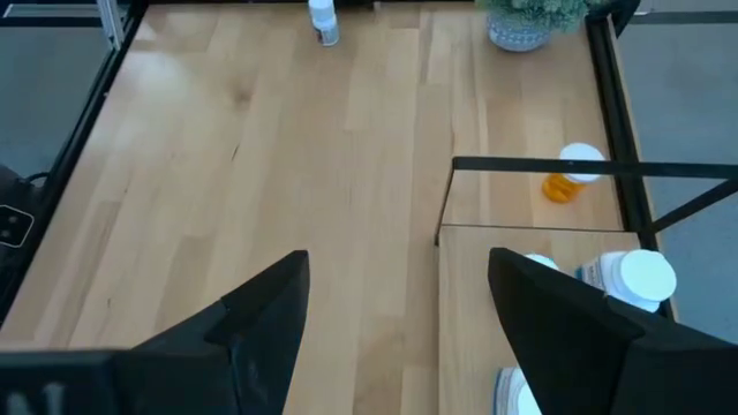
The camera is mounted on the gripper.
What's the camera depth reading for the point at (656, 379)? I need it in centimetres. Around 5 centimetres
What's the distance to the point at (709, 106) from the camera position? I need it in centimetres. Around 142 centimetres
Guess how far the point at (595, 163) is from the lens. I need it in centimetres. Around 26 centimetres
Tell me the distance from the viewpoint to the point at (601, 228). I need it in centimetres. Around 42 centimetres
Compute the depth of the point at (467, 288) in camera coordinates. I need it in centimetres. Around 36 centimetres
